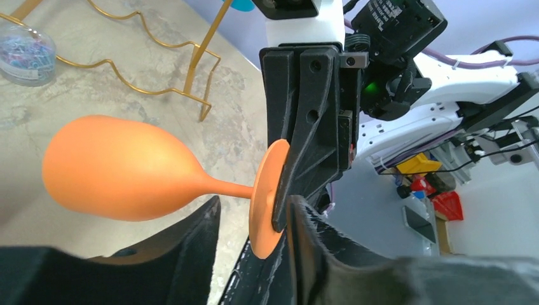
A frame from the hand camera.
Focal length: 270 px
Query: Which side of the fingers is the bowl at (x=115, y=169) on, and how far over?
1: left by 9.6 centimetres
2: right by 9.6 centimetres
Result: 1: left by 9.6 centimetres
Query: How far is it, along the gripper's heading, from the fingertips to the bowl at (x=115, y=169)?
Result: 3.2 centimetres
